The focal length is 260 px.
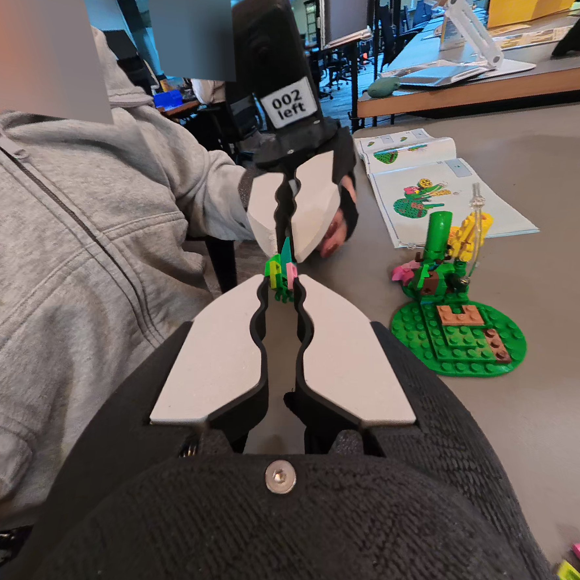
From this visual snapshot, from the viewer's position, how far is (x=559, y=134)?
1.292 ft

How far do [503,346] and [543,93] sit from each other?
59.5cm

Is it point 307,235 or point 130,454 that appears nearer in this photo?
point 130,454

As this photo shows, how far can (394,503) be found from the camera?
46 millimetres

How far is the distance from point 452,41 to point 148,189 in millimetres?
1290

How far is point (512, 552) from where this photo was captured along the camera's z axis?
0.144 feet

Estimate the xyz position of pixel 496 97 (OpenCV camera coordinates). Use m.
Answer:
(0.383, -0.357, 0.506)

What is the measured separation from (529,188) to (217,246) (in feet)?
1.481

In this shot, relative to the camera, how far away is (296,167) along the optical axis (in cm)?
21.0

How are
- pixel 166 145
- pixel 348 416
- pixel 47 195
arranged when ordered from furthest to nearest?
1. pixel 166 145
2. pixel 47 195
3. pixel 348 416

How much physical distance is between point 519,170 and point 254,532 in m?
0.457

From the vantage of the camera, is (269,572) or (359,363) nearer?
(269,572)

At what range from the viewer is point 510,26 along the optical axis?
3.736ft

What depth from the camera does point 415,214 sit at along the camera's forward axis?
1.013ft

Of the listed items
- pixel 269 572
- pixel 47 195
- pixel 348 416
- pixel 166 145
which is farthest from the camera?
pixel 166 145

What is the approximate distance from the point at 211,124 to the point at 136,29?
13.997 ft

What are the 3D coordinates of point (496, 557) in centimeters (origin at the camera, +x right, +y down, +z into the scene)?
(3.2, 4.1, 4.1)

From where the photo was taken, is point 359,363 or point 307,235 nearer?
point 359,363

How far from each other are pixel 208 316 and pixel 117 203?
189mm

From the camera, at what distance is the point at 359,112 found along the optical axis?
1.968 feet

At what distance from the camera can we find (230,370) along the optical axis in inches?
2.97

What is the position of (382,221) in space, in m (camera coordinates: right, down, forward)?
(0.107, -0.079, 0.311)

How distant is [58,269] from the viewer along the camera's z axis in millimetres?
172
